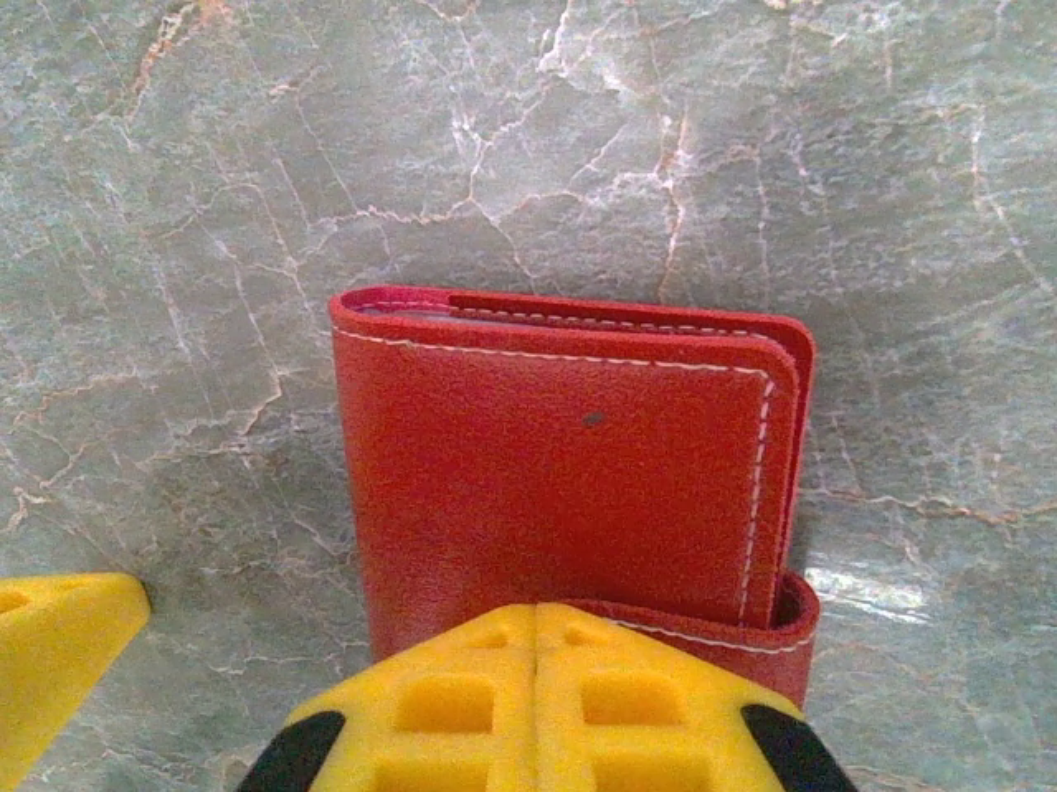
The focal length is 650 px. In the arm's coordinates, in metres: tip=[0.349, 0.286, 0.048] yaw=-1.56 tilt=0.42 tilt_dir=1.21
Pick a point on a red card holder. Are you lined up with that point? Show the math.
Red card holder: at (560, 480)
Going straight down, the gripper lands at: (558, 601)
Offset right in the picture ~ 0.000 m
Offset up in the picture ~ 0.021 m
Picture right, in the arm's axes = (cos(yaw), sin(yaw)) = (cos(-1.56), sin(-1.56)) = (0.011, -1.000)
Picture up, in the arm's axes = (-sin(yaw), cos(yaw)) = (1.000, 0.011)
Move = offset right * picture right + offset up * picture up = 0.000 * (0.011, -1.000) + 0.021 * (1.000, 0.011) = (0.021, 0.000) m
Goal = tip + move = (0.349, 0.286) + (0.021, 0.000) = (0.370, 0.286) m
Distance to move = sqrt(0.021**2 + 0.000**2) = 0.021 m
Lined up (within 0.02 m)? 0.021 >= 0.02, so no
